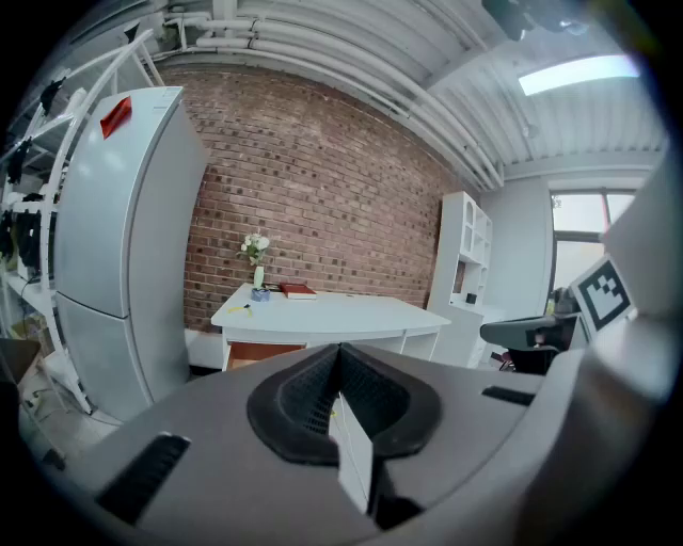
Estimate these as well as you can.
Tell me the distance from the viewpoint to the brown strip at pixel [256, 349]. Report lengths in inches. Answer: 21.0 in
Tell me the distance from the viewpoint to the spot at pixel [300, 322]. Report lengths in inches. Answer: 21.5 in
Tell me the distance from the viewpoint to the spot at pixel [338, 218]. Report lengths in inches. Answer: 44.3 in
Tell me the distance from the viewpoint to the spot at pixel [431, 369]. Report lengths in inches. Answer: 2.6 in
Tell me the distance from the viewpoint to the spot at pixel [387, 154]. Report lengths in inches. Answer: 48.0 in
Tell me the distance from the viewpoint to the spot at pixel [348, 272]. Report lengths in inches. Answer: 47.8 in
